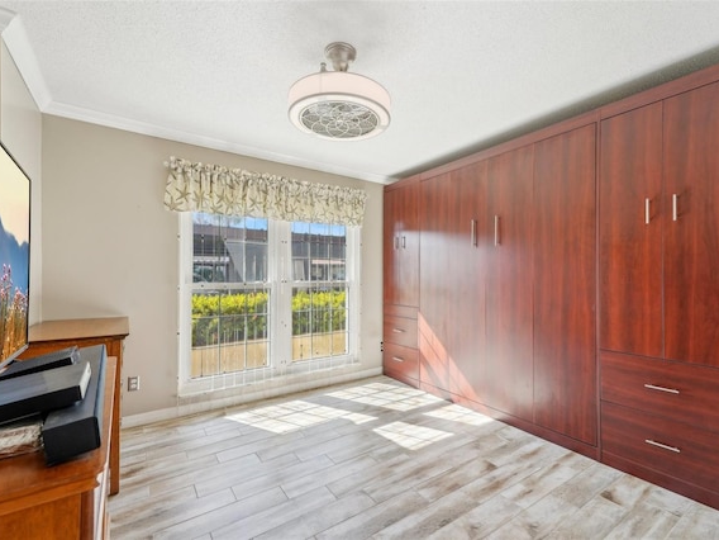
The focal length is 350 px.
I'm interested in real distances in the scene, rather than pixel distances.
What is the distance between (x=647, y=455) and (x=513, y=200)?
1.90m

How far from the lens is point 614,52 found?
187cm

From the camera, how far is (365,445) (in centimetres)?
251

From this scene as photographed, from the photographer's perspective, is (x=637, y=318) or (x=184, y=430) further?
(x=184, y=430)

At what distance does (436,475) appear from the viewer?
213 centimetres

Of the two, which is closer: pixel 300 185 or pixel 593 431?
pixel 593 431

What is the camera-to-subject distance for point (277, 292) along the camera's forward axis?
3570 mm

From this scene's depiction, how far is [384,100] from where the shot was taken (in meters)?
1.82

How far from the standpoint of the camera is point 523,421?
2722mm

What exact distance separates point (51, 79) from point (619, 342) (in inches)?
155

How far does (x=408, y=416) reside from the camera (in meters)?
3.01

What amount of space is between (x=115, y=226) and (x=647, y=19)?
3.61 m

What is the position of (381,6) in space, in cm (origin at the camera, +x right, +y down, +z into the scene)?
(10, -119, 157)

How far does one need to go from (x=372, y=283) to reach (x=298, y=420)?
1.81 m

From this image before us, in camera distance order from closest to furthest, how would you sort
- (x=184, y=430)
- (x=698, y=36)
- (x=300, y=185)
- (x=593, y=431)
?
(x=698, y=36) → (x=593, y=431) → (x=184, y=430) → (x=300, y=185)

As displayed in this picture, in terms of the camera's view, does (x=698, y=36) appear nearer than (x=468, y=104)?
Yes

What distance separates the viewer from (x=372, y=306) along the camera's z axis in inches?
166

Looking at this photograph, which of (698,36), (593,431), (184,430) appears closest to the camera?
(698,36)

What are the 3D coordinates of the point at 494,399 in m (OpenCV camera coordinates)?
(1.16, 1.11, 2.95)

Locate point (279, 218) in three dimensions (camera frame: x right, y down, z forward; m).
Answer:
(-0.79, -0.51, 3.48)

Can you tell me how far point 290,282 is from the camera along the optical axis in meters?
3.64

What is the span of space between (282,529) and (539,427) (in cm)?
196

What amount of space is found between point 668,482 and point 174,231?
3.87 m
